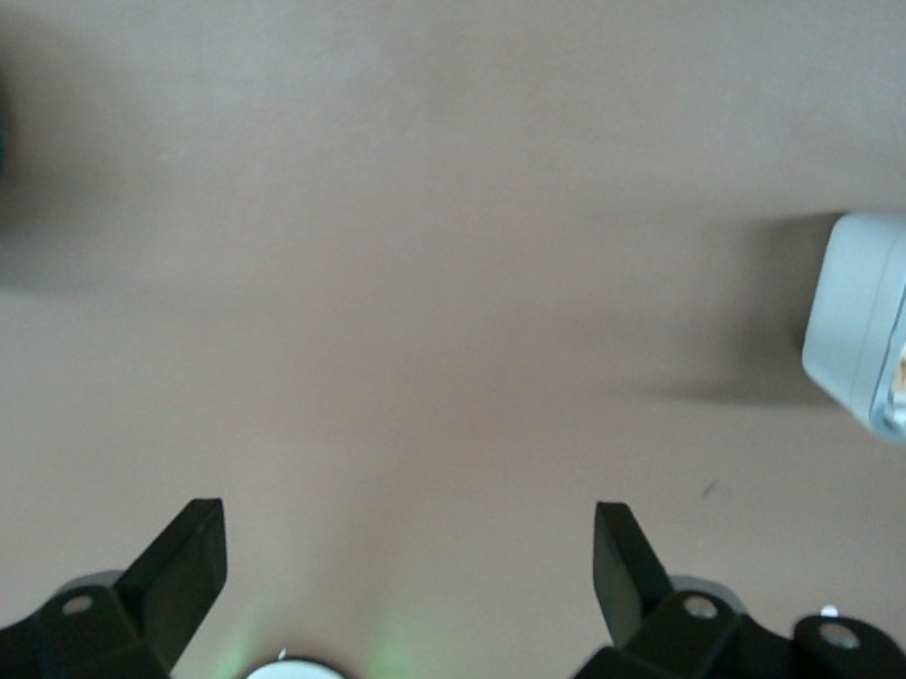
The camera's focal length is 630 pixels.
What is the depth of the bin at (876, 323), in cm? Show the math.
Real size ≈ 15.9 cm
Opposite edges: (882, 214), (882, 436)
Size in pixels = 436 - 214 = 222 px
Depth = focal length * real size / size in pixels = 630 * 15.9 / 222 = 45.1 cm
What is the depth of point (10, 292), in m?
0.58
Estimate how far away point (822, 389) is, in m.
0.54
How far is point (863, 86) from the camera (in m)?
0.48
